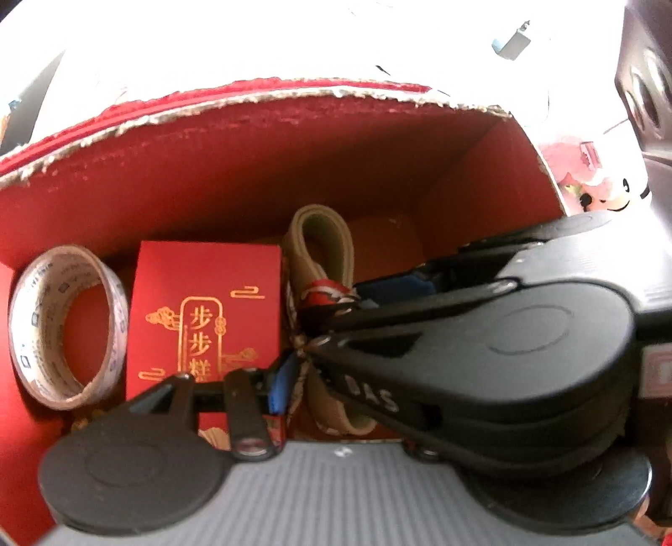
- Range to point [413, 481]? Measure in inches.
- 1.9 inches
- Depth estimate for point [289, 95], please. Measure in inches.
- 3.6 inches
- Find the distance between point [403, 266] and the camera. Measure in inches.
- 8.9 inches
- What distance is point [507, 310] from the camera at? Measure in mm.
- 63 millimeters
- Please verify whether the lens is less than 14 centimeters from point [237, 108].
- yes
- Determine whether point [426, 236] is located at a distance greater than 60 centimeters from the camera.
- no
